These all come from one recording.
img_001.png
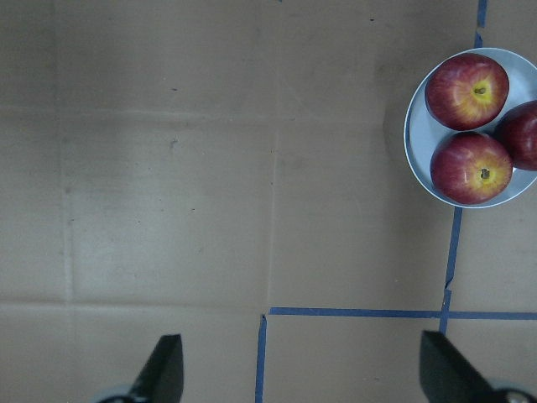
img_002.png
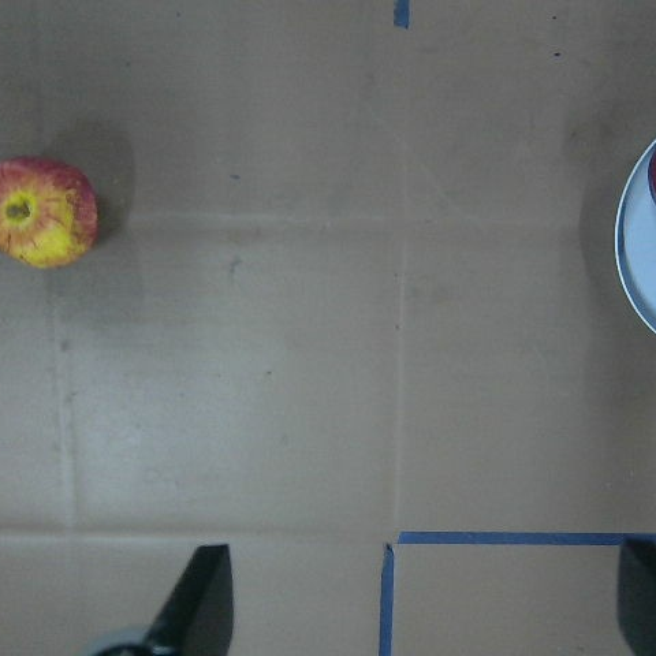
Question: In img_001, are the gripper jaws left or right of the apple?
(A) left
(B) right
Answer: A

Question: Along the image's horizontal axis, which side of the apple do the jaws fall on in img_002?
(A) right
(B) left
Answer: A

